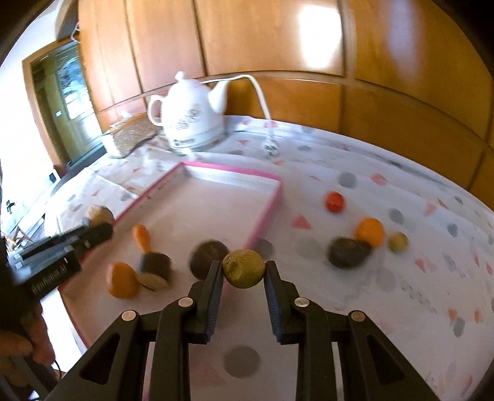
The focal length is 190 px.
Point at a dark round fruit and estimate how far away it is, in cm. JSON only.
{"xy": [210, 251], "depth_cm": 18.2}
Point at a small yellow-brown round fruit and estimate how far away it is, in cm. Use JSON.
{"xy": [244, 267], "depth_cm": 10.5}
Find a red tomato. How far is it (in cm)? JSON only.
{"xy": [335, 202], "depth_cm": 22.6}
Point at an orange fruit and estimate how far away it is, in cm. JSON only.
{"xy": [369, 230], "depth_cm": 17.5}
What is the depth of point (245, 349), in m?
0.134
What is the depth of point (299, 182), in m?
0.276
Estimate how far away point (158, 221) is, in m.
0.254
